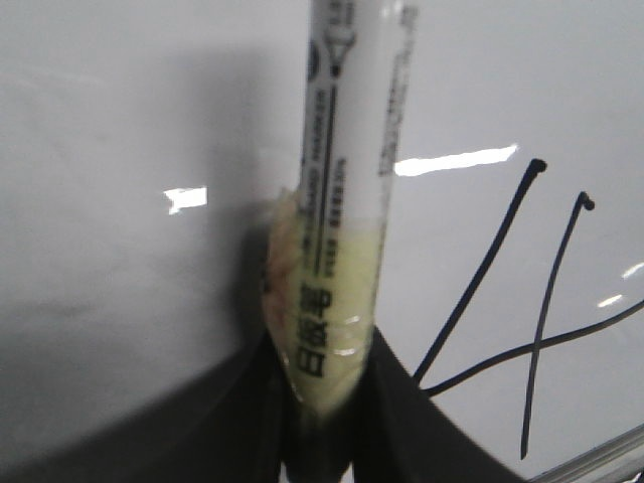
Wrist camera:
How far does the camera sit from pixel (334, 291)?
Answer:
9.6 cm
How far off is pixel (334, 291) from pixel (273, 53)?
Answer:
4.8 cm
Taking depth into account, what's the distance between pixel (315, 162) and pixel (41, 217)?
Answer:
5.0 cm
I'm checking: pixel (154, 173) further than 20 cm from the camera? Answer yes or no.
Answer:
No
